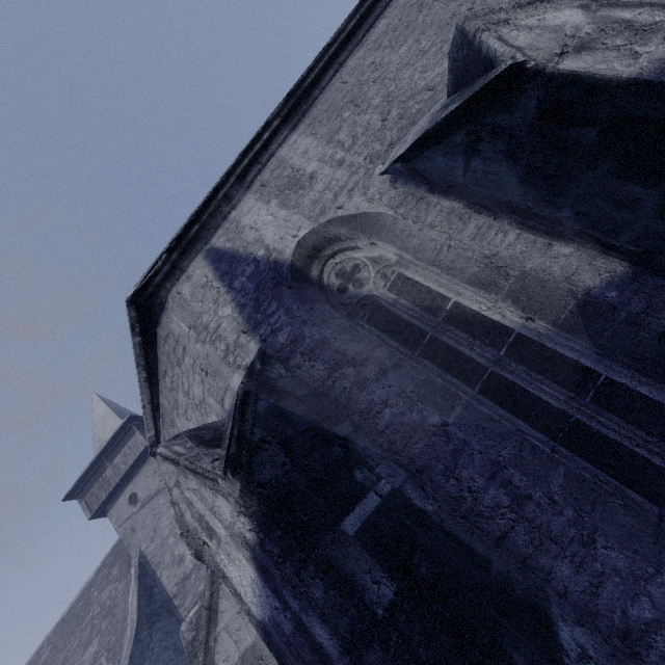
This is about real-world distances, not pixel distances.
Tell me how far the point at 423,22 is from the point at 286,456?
16.4 feet

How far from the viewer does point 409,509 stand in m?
2.12

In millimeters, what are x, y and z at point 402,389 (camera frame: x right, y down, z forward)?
(570, 460, 2701)

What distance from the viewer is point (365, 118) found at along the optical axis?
3.76 meters

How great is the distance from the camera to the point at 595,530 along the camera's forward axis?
203 cm

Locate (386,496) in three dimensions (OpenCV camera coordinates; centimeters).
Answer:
(34, 105, 214)

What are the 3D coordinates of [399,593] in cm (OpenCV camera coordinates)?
(32, 125, 159)

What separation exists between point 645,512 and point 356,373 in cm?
212

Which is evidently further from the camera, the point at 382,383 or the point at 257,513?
the point at 382,383

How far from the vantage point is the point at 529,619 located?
1755 millimetres

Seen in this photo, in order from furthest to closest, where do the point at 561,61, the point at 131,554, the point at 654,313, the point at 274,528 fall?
the point at 131,554 → the point at 654,313 → the point at 561,61 → the point at 274,528

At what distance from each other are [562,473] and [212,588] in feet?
13.3

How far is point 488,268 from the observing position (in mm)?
2822

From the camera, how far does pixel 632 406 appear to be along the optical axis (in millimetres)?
2355

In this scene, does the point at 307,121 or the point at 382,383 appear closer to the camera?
the point at 382,383

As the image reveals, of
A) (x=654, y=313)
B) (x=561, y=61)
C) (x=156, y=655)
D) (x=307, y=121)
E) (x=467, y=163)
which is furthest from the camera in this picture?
(x=156, y=655)

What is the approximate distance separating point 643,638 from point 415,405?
1726mm

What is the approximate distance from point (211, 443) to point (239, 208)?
9.69 feet

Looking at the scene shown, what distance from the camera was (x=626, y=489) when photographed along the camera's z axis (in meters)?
2.26

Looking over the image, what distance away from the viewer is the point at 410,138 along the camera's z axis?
297 cm

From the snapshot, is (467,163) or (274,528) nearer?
(274,528)

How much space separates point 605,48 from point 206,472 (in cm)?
302

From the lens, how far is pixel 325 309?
133 inches
